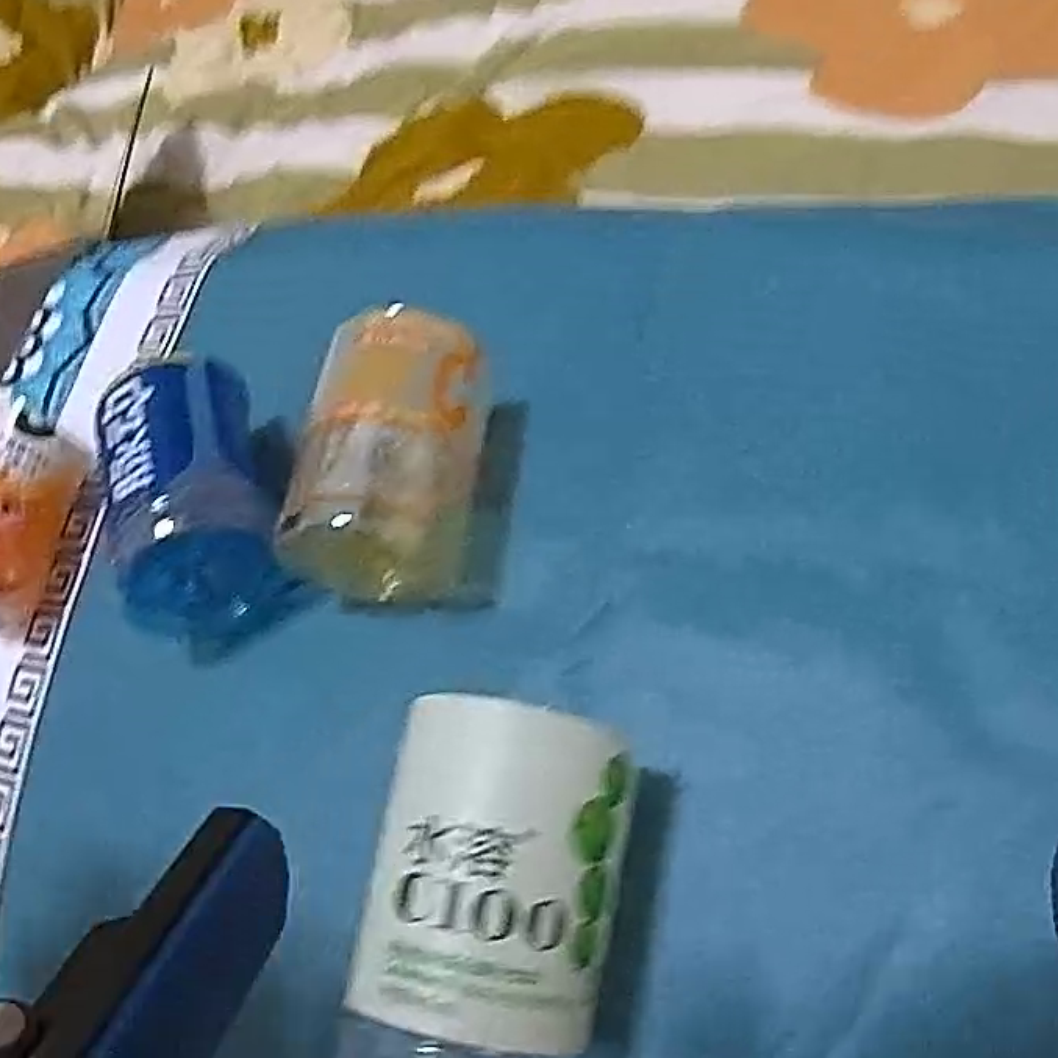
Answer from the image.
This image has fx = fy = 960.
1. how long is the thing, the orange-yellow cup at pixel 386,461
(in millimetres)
98 mm.
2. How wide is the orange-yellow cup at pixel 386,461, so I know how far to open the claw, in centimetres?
5.9 cm.
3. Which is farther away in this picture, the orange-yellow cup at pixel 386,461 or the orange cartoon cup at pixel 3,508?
The orange cartoon cup.
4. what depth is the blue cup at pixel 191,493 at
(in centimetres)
28.4 cm.
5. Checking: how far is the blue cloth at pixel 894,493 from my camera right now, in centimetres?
29.6 cm.
